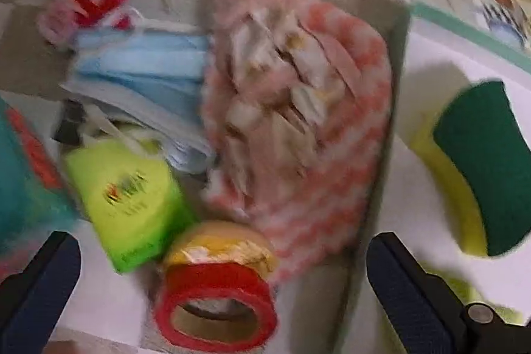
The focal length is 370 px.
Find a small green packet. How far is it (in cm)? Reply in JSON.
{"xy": [132, 202], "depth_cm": 16.7}
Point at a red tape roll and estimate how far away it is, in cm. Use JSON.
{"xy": [217, 308], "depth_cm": 17.8}
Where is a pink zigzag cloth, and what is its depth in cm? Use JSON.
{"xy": [308, 135], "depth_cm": 15.6}
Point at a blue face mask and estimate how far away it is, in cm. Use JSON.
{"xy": [141, 74], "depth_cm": 18.6}
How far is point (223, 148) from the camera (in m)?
0.166
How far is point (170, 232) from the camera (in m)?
0.166
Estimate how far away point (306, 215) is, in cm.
17.6
